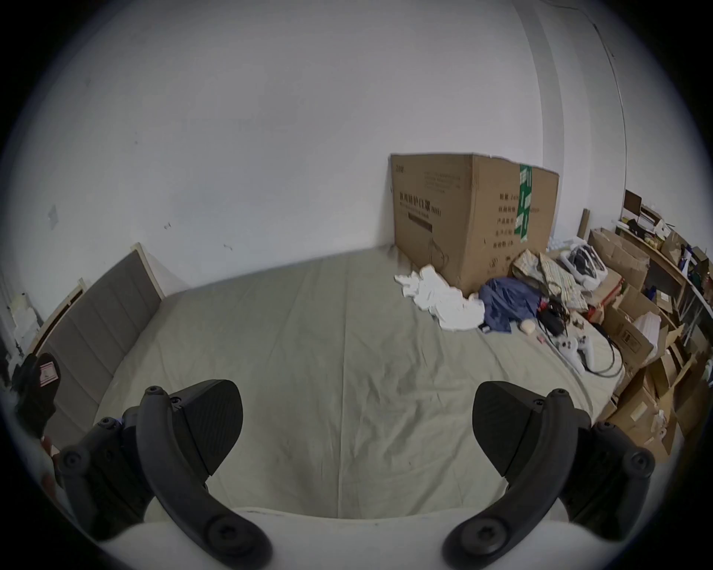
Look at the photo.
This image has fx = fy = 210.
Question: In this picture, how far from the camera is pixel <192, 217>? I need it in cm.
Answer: 87

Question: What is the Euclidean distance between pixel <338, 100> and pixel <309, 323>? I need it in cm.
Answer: 101

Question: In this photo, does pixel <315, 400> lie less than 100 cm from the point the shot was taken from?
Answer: Yes.

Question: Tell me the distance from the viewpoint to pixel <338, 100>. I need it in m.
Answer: 0.75

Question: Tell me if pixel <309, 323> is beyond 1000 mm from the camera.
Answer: No.

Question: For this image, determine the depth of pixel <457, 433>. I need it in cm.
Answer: 34

